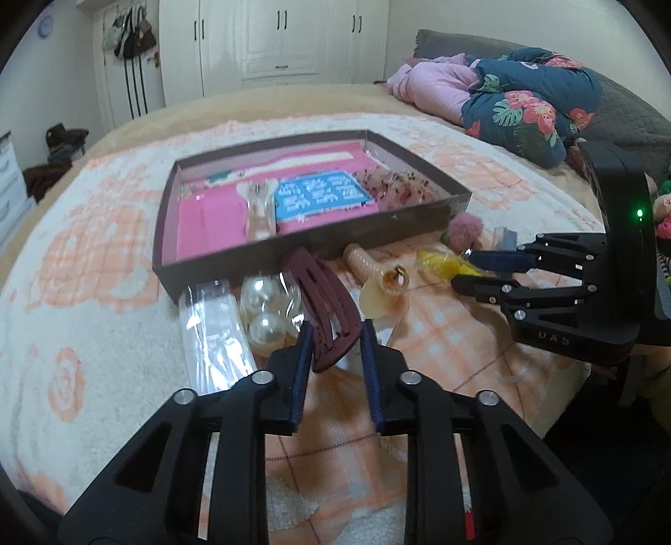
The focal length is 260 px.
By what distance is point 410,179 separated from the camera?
0.265 metres

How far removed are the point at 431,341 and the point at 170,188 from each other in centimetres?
29.4

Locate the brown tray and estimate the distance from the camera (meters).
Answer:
(227, 268), 0.167 meters

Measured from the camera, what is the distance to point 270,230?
8.50 inches

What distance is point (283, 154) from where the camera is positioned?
34.7 cm

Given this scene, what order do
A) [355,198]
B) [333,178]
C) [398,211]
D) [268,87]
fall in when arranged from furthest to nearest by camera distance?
[268,87], [333,178], [355,198], [398,211]

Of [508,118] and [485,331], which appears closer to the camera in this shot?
[485,331]

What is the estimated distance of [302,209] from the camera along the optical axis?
257 millimetres

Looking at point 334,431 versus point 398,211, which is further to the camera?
point 398,211

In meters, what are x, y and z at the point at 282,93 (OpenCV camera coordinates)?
(-0.252, -0.835, 1.021)

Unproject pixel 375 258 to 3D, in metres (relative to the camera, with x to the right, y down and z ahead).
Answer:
(0.035, -0.007, 0.216)

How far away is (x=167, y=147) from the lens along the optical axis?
0.425 m

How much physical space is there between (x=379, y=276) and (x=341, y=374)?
0.060m

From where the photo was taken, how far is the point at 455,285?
18.2cm

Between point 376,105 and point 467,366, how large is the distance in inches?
37.21

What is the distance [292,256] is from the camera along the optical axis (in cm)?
17.3

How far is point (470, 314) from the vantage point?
6.67 inches

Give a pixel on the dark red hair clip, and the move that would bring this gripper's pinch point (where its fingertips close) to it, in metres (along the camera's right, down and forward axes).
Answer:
(325, 302), offset (-0.005, -0.016, 0.007)

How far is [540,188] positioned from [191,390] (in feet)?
1.911
